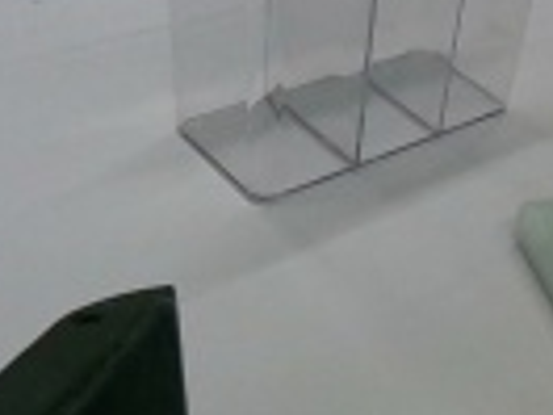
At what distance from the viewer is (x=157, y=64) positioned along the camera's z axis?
0.399 m

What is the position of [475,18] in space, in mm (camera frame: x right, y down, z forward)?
(73, -69, 331)

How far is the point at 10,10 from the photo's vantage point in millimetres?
429

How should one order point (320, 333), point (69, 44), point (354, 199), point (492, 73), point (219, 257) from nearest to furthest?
point (320, 333), point (219, 257), point (354, 199), point (492, 73), point (69, 44)

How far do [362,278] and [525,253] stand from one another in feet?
0.190

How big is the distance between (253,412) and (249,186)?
0.318ft

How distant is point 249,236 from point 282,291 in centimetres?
2.9

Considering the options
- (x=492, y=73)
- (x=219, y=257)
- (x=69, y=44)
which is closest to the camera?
(x=219, y=257)

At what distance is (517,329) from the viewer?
27.9 cm

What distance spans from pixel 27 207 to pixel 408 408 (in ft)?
0.481

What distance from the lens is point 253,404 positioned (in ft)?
0.838

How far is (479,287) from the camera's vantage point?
0.295 metres

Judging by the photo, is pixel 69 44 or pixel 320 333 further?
pixel 69 44

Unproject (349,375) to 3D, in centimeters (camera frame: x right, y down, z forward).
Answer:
(2.2, 4.9, 26.5)

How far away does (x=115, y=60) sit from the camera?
39.9 cm

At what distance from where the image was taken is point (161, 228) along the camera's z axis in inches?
12.44

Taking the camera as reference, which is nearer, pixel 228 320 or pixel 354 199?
pixel 228 320

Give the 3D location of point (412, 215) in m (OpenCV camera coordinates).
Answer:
(0.049, 0.003, 0.325)

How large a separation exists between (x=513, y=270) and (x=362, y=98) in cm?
8.0

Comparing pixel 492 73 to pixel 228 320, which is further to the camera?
pixel 492 73

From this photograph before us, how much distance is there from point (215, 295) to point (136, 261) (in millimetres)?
29

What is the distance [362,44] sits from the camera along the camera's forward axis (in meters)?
0.306

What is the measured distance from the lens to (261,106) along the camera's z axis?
0.305 metres
